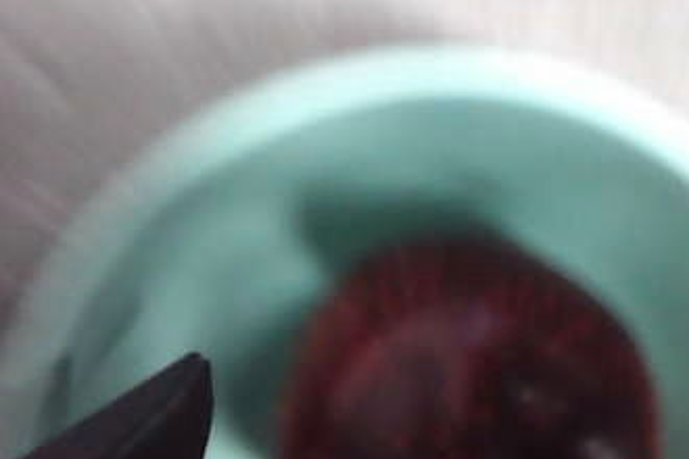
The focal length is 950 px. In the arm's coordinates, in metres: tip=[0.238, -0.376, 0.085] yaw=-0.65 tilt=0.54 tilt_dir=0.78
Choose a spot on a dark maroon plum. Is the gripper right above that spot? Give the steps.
Dark maroon plum: pixel (470, 457)
Where the gripper would land: (483, 369)
Gap right in the picture: about -0.002 m
Gap up in the picture: about -0.012 m
Picture right, in the arm's axes = (cos(yaw), sin(yaw)) = (cos(-0.65), sin(-0.65)) = (0.796, -0.605)
Picture up, in the arm's axes = (-sin(yaw), cos(yaw)) = (0.605, 0.796)
Move = gap right * picture right + gap up * picture up = -0.002 * (0.796, -0.605) + (-0.012) * (0.605, 0.796) = (-0.009, -0.008) m
Target = tip + move = (0.238, -0.376) + (-0.009, -0.008) = (0.229, -0.384) m
Length of the move = sqrt((-0.009)^2 + (-0.008)^2) = 0.012 m
Lined up (within 0.02 m)? 0.012 < 0.02, so yes
